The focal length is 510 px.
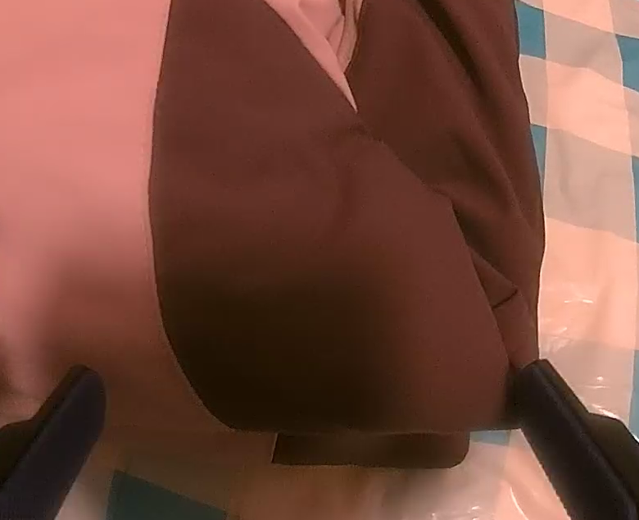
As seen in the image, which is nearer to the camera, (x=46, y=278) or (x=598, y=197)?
(x=46, y=278)

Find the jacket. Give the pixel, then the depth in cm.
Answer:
(225, 139), 10.1 cm

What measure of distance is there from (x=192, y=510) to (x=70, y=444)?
130 millimetres

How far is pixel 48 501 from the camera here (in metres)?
0.07

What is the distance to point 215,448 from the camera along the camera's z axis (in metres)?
0.20

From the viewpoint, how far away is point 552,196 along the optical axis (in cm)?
23.3

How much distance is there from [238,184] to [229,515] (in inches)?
6.15

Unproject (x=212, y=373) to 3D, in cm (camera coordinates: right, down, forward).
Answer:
(-2.2, 2.4, 10.2)

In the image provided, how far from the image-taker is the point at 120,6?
0.11 meters

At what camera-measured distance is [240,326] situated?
3.90 inches

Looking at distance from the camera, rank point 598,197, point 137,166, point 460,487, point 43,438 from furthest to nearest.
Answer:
1. point 598,197
2. point 460,487
3. point 137,166
4. point 43,438

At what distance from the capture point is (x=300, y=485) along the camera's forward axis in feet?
0.63

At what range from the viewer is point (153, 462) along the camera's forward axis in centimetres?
20.0

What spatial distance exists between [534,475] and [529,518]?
20mm

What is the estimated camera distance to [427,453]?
0.587 feet

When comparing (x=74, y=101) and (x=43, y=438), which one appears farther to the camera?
(x=74, y=101)

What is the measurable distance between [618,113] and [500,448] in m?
0.20

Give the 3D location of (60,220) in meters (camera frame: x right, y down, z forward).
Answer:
(-0.056, -0.008, 0.098)
